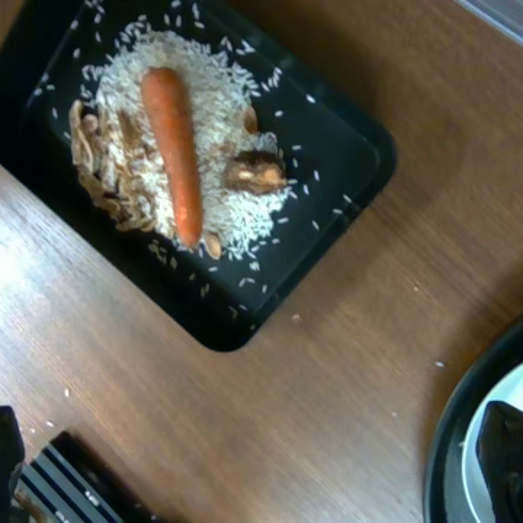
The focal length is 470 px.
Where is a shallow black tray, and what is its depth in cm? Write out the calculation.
Position in the image: (31, 86)
Edge pixels: (81, 235), (260, 32)
Size in pixels = sqrt((260 - 81)**2 + (235 - 32)**2) = 271 px
True size ~ 19.5 cm
Distance = focal length * true size / size in pixels = 470 * 19.5 / 271 = 33.8 cm
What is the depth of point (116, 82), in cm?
35.2
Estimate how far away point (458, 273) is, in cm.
32.1
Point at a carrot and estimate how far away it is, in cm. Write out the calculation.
Position in the image: (167, 106)
Edge pixels: (159, 68), (194, 244)
Size in pixels = sqrt((194 - 159)**2 + (244 - 68)**2) = 179 px
True size ~ 12.2 cm
Distance = focal length * true size / size in pixels = 470 * 12.2 / 179 = 32.0 cm
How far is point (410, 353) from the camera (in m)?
0.338
